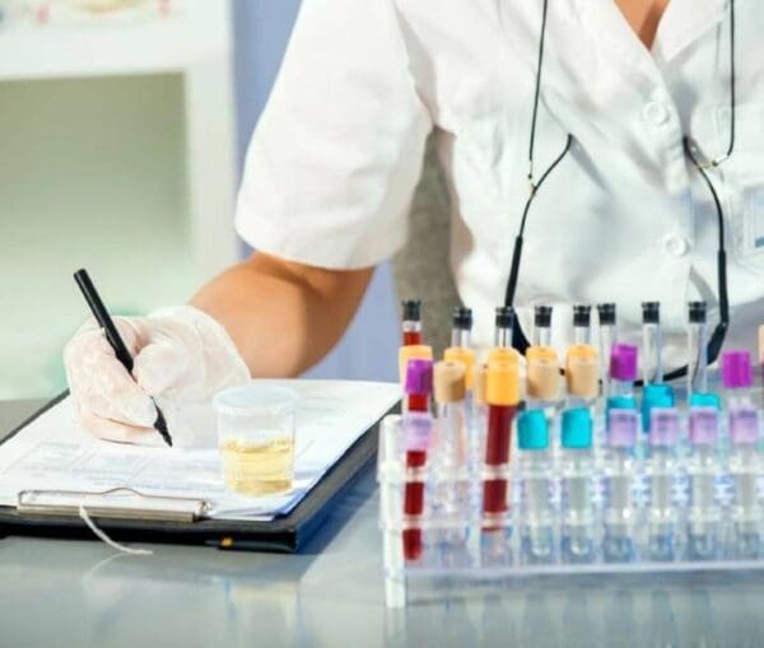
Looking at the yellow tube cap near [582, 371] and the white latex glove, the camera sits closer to the yellow tube cap.
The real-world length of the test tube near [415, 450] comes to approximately eleven centimetres.
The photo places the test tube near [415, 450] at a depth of one hundred twenty-two centimetres.
